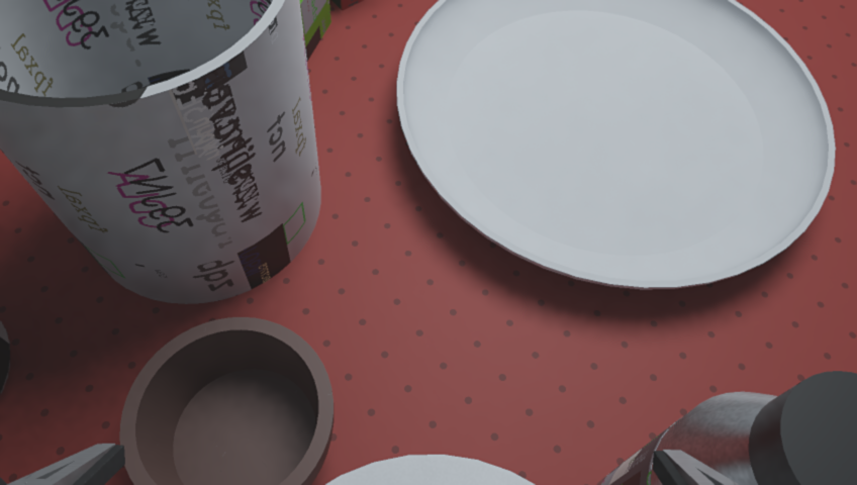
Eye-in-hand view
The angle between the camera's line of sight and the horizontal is 59 degrees.
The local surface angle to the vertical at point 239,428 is 90 degrees.
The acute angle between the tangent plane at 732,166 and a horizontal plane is 0 degrees.
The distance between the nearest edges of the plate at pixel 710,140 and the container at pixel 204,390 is 0.080 metres.
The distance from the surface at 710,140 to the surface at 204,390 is 0.244 metres.
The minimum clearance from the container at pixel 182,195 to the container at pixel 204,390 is 0.023 metres.
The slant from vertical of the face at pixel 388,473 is 90 degrees.
